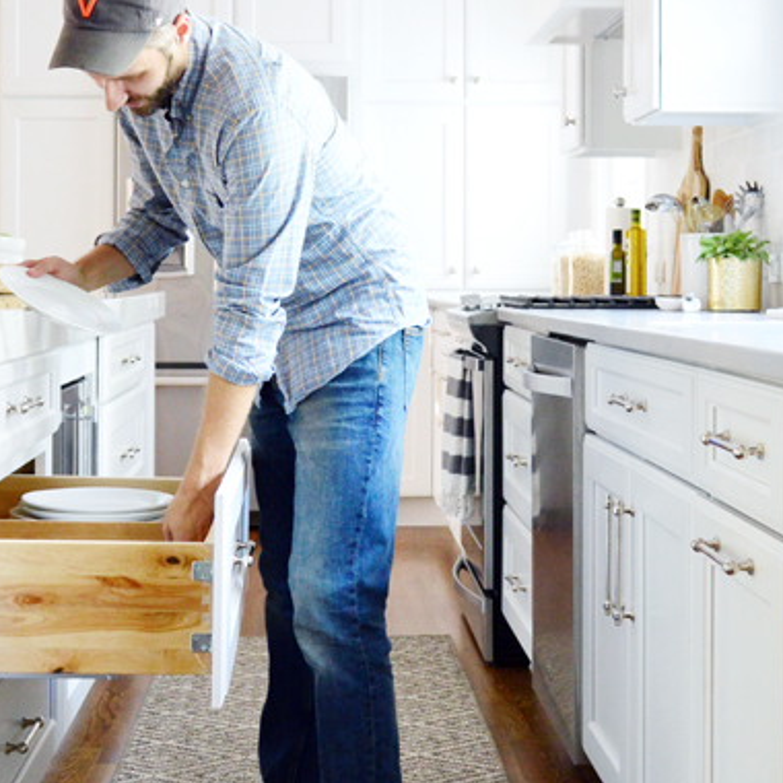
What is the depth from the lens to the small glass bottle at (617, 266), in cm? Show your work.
Edges: (617, 228), (617, 296)
Real size across the view ≈ 20.7 cm
Size in pixels = 296 - 228 = 68 px
Focal length ≈ 1460 px
Distance from the camera = focal length * real size / size in pixels = 1460 * 20.7 / 68 = 444.4 cm
